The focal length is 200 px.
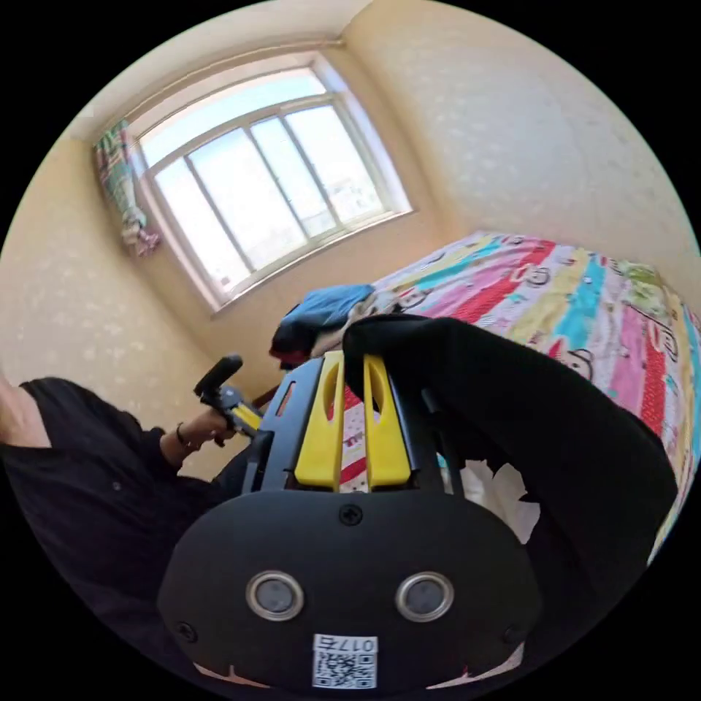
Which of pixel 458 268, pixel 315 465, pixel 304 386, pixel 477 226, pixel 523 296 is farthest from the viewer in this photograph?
pixel 477 226

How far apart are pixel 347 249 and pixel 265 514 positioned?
4.746 feet

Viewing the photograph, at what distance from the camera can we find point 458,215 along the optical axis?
3.832 ft

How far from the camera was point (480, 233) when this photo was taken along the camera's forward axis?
1.04 m

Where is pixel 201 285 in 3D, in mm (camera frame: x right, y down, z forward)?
(-996, -477, 1084)

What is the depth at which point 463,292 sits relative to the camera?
0.66 metres

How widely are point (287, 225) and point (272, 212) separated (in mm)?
144

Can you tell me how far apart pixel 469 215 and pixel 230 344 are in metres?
1.94

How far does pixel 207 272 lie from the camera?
1098 millimetres

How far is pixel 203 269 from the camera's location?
1080 mm

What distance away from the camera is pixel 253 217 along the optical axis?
111.3 centimetres

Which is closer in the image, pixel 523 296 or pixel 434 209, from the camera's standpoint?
pixel 523 296

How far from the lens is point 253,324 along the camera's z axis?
1.31 metres

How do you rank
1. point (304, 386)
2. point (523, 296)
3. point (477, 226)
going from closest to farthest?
point (304, 386) < point (523, 296) < point (477, 226)

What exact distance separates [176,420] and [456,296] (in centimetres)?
138.0

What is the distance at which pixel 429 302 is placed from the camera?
70.1 centimetres

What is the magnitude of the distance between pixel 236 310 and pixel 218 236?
0.55 m

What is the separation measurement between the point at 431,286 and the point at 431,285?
0.047 feet

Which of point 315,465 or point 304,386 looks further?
point 304,386

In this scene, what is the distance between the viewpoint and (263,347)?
1.40 meters

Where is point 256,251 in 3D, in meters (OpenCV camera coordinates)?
(-0.667, -0.745, 1.227)

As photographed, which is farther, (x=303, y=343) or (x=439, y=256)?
(x=439, y=256)

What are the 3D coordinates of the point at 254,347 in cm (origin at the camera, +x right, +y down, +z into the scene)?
(-70.7, -8.1, 138.3)
